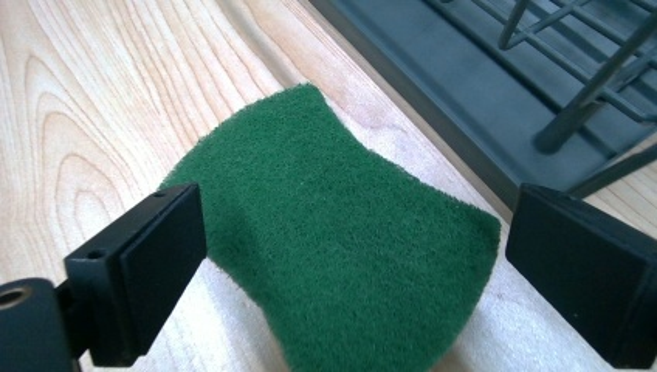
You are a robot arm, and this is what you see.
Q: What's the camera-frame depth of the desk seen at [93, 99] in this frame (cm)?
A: 16.6 centimetres.
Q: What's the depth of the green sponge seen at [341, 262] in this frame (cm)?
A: 10.3 centimetres.
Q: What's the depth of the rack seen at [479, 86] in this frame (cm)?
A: 13.1 centimetres.
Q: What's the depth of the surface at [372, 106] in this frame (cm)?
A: 15.3 centimetres.
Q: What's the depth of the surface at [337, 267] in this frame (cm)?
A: 10.3 centimetres.
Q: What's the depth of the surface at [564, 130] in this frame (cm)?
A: 10.8 centimetres.
